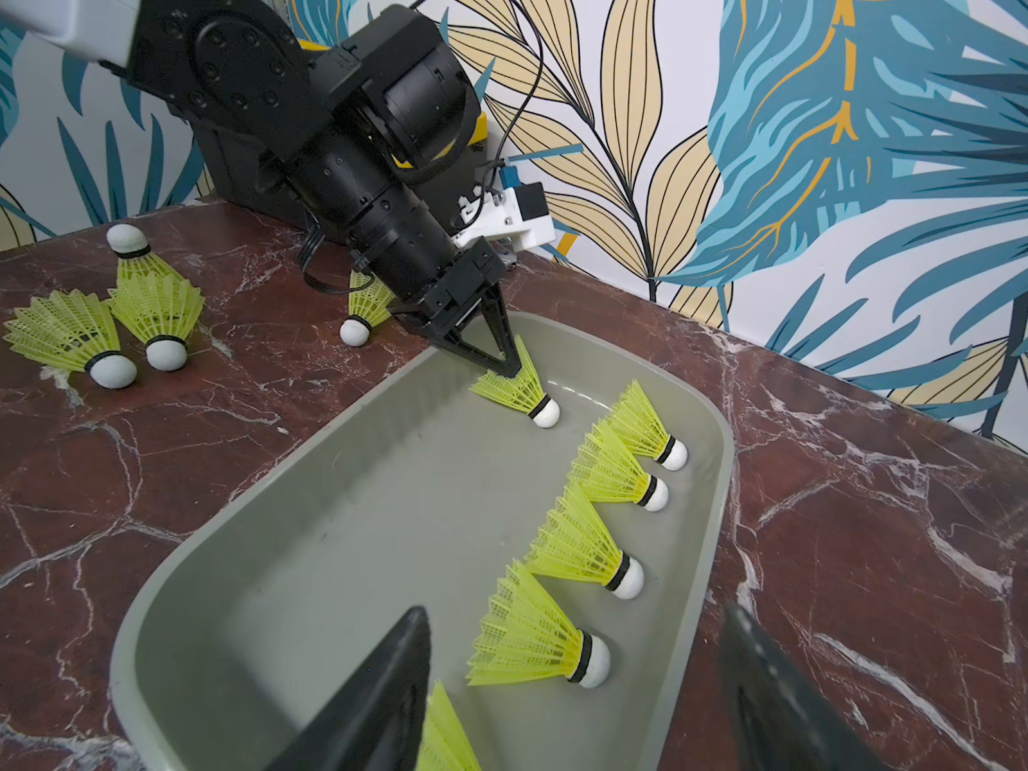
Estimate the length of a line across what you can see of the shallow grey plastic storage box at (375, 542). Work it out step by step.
Actual size ≈ 30.4 cm
Endpoints: (185, 542), (716, 542)
Size in the image = 716 - 185 = 531 px
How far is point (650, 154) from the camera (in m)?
0.539
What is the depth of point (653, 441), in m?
0.376
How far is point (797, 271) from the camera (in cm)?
53.5
